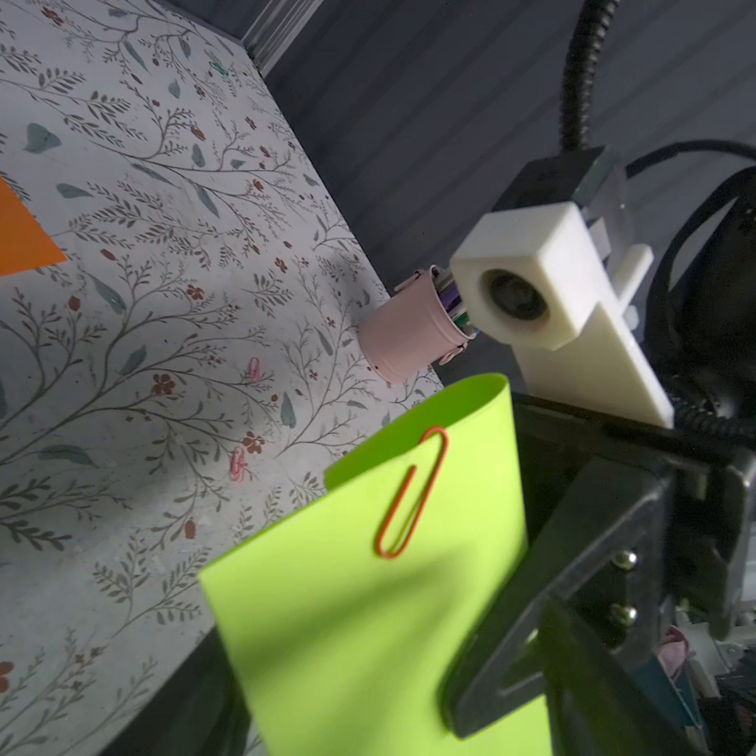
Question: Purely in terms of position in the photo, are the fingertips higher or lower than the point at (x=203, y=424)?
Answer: lower

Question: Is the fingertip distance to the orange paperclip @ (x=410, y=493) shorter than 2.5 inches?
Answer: yes

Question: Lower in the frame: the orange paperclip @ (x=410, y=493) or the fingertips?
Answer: the fingertips

